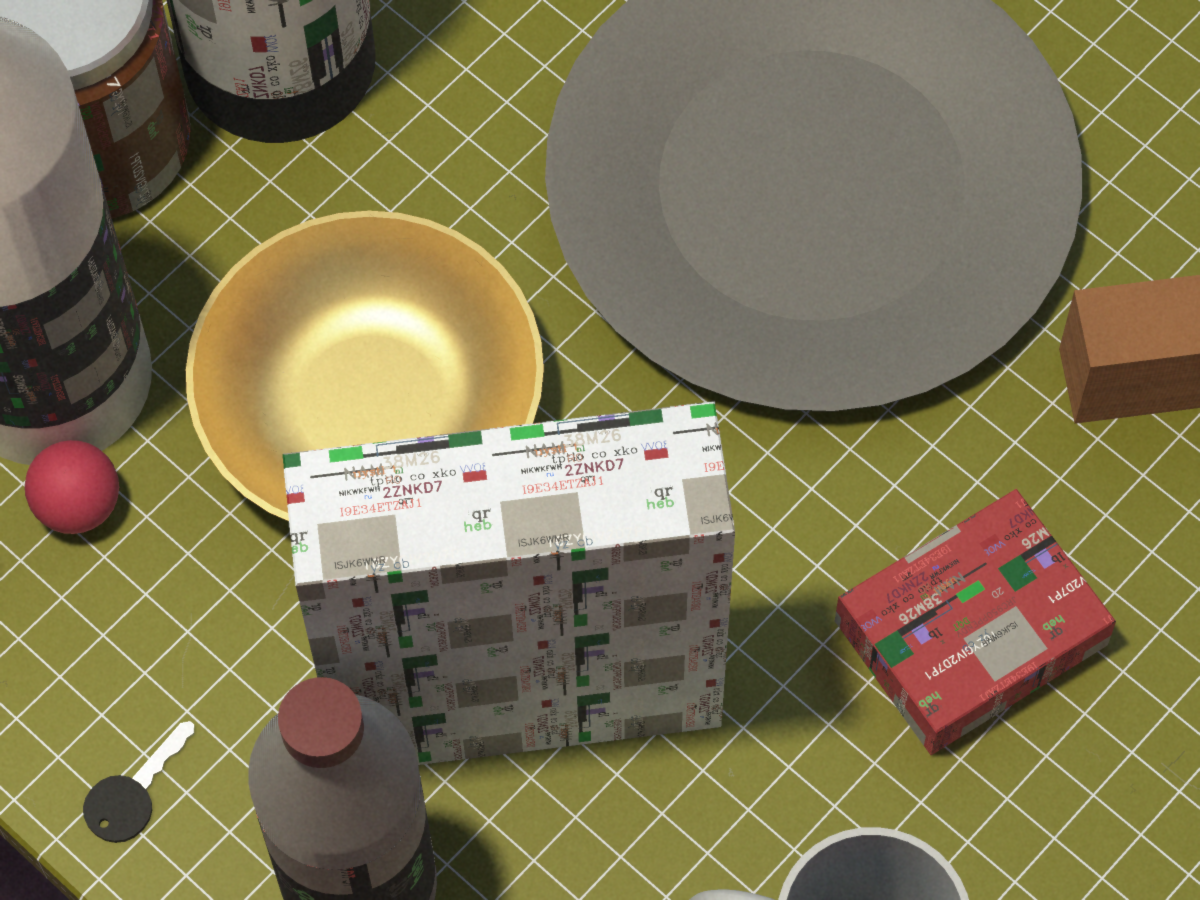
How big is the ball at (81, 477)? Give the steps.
Actual span ≈ 3.9 cm
Opposite edges: (39, 520), (104, 454)
Span in the image = sqrt((104 - 39)^2 + (520 - 454)^2) = 93 px
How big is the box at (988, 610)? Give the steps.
Actual span ≈ 9.5 cm
Opposite edges: (877, 680), (1070, 560)
Span in the image = sqrt((1070 - 877)^2 + (680 - 560)^2) = 227 px
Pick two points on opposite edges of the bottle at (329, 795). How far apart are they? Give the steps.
Actual span ≈ 6.2 cm
Opposite edges: (255, 808), (420, 780)
Span in the image = sqrt((420 - 255)^2 + (808 - 780)^2) = 167 px
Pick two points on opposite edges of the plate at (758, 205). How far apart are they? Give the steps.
Actual span ≈ 23.4 cm
Opposite edges: (549, 205), (1080, 205)
Span in the image = 1080 - 549 = 531 px
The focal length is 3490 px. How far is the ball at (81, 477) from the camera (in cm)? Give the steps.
Depth = focal length * actual span / span in the image = 3490 * 3.9 / 93 = 146.4 cm
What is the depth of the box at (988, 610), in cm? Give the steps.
Depth = focal length * actual span / span in the image = 3490 * 9.5 / 227 = 146.1 cm
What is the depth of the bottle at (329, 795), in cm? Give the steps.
Depth = focal length * actual span / span in the image = 3490 * 6.2 / 167 = 129.6 cm
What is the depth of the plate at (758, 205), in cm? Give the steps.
Depth = focal length * actual span / span in the image = 3490 * 23.4 / 531 = 153.8 cm
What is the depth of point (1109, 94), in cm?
158.4
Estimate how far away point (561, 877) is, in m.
1.44
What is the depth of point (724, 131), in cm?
157.3
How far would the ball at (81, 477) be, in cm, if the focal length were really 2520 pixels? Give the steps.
Depth = focal length * actual span / span in the image = 2520 * 3.9 / 93 = 105.7 cm
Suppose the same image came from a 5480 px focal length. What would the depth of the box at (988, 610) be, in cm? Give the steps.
Depth = focal length * actual span / span in the image = 5480 * 9.5 / 227 = 229.3 cm
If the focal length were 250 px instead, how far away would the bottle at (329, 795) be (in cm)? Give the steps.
Depth = focal length * actual span / span in the image = 250 * 6.2 / 167 = 9.3 cm
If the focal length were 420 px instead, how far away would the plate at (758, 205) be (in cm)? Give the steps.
Depth = focal length * actual span / span in the image = 420 * 23.4 / 531 = 18.5 cm
